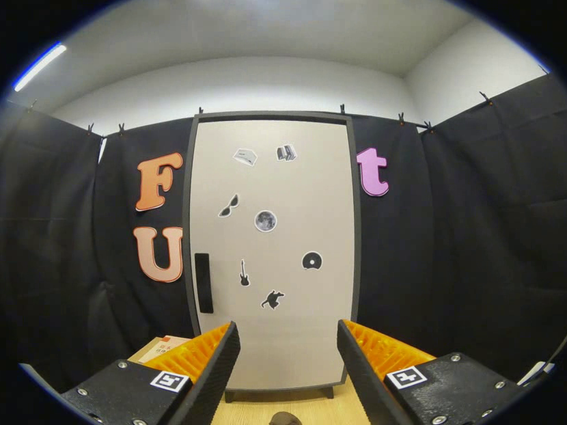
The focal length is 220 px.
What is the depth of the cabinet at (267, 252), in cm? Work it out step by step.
Actual size ≈ 36.5 cm
Edge pixels: (184, 252), (360, 252)
Apparent size = 360 - 184 = 176 px
Depth = focal length × actual size / apparent size = 220 × 36.5 / 176 = 45.6 cm
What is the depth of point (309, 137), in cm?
44.8
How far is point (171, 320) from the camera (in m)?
0.987
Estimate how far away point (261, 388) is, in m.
0.448
